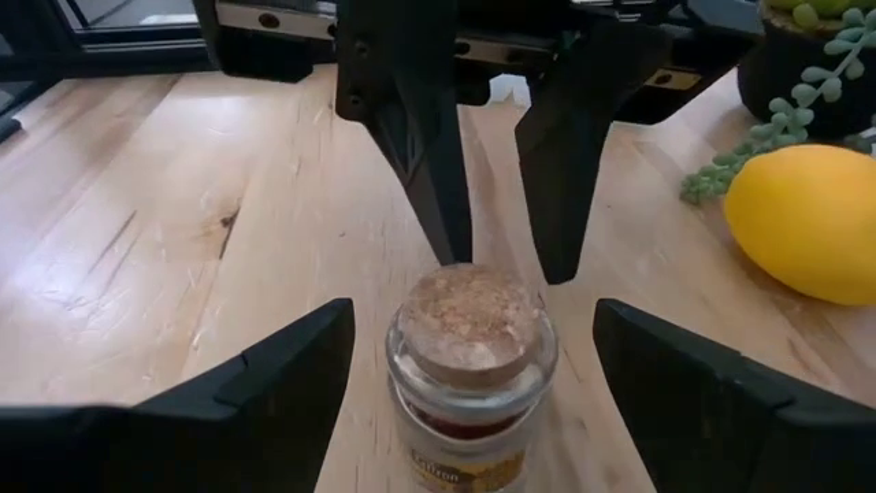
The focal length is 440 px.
Operator: If a tool sweeps the lemon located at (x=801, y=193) leftward in the camera image, does the lemon get closer to the cork lid?
A. no
B. yes
Robot: B
Operator: In a mirror-image copy of the picture, is the lemon farther left than the cork lid?
A. no
B. yes
Robot: B
Operator: Would the cork lid need a longer hook than the lemon to pull it in to the camera?
A. no
B. yes
Robot: A
Operator: Suppose a person claims the cork lid is closer to the lens than the lemon. Is that person wrong or right?
A. right
B. wrong
Robot: A
